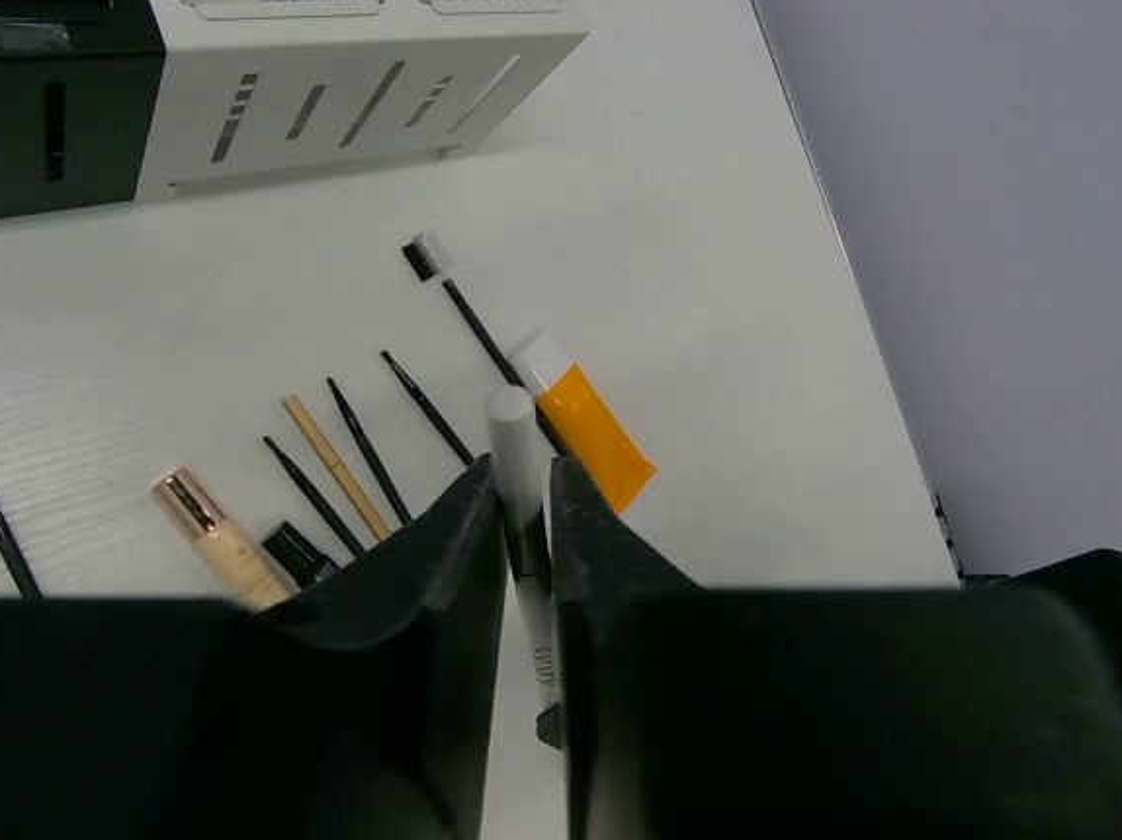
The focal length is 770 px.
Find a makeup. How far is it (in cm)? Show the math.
Location: (212, 532)
Edge pixels: (201, 558), (237, 528)
Span in the image = sqrt((237 - 201)^2 + (558 - 528)^2) = 47 px
Physical span: about 1.9 cm
Depth = focal length * physical span / span in the image = 770 * 1.9 / 47 = 31.1 cm
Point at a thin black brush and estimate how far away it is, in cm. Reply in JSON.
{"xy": [417, 252], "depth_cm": 42.4}
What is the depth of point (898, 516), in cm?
61.8
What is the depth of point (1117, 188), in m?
0.533
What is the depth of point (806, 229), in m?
0.627
